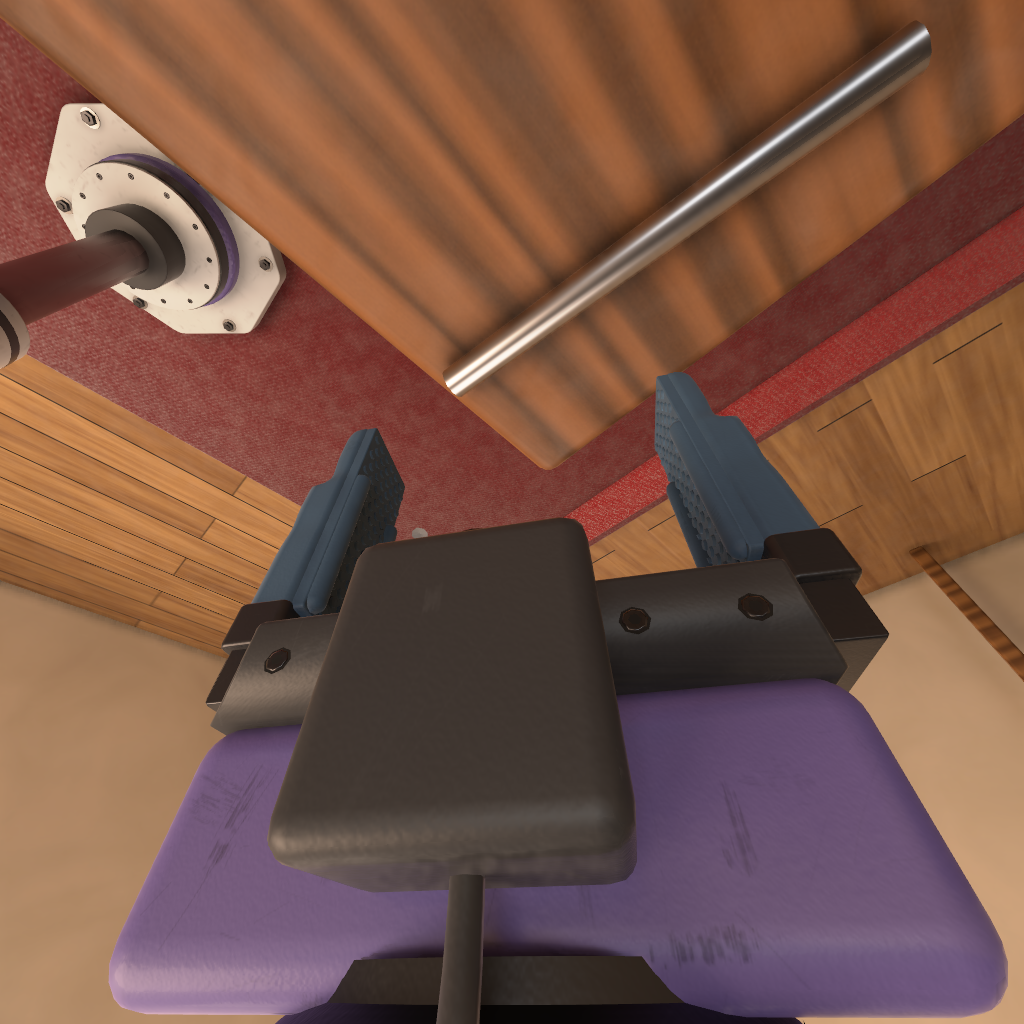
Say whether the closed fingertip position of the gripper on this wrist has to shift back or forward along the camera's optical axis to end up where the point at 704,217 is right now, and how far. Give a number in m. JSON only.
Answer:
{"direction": "forward", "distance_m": 0.063}

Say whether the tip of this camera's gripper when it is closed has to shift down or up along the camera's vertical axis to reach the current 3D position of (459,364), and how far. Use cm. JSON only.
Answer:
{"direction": "up", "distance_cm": 6.6}

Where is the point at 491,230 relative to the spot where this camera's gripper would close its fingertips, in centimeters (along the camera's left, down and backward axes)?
(1.3, -12.7, -8.2)

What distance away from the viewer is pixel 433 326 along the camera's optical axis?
273 mm

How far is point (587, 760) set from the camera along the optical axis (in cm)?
3.5

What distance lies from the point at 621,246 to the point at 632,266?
0.01 meters

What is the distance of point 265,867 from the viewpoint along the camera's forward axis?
0.05 metres

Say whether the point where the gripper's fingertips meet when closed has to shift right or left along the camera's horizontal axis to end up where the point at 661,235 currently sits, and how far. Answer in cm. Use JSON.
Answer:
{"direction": "right", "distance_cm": 7.4}

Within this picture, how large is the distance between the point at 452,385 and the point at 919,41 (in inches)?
9.99

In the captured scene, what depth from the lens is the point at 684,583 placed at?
0.232 feet

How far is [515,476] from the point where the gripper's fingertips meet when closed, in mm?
1073

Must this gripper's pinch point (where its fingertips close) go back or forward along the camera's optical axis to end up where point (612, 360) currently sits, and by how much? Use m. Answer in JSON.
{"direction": "forward", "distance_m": 0.132}

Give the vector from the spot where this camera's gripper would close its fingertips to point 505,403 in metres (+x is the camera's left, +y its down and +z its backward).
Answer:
(0.007, -0.050, -0.154)

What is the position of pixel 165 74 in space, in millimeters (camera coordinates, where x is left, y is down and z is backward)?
(156, -198, -197)

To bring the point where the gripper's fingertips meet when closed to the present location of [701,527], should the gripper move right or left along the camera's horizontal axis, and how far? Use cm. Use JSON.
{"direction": "right", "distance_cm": 4.7}

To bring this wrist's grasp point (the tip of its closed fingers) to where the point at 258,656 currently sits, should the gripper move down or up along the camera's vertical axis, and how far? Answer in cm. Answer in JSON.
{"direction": "down", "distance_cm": 5.3}

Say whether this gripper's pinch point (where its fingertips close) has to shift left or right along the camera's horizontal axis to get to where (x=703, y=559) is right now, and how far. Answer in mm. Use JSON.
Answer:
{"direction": "right", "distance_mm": 47}

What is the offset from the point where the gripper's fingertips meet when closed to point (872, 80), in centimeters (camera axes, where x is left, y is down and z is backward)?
(-15.1, -15.6, -2.9)

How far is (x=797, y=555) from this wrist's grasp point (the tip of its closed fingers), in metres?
0.10
